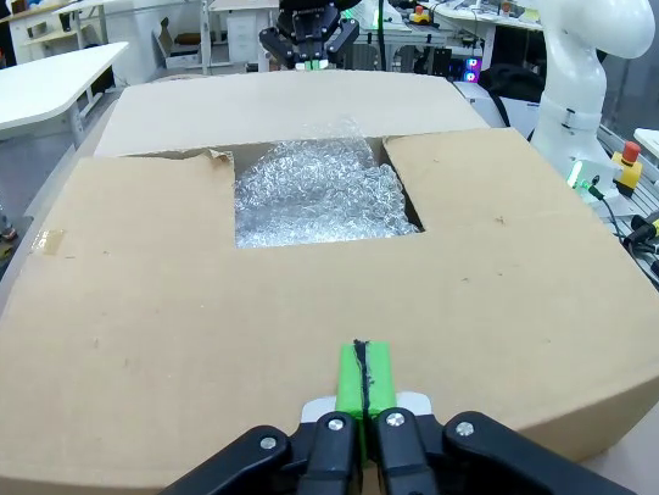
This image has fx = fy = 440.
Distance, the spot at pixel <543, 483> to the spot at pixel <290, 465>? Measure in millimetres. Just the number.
59
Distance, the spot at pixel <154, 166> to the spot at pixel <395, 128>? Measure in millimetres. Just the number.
191
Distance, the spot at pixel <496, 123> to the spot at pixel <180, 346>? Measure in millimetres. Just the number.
2000
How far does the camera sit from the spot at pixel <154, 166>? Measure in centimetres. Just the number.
29.4
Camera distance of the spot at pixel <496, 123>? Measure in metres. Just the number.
1.885
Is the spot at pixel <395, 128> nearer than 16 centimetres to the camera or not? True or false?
False
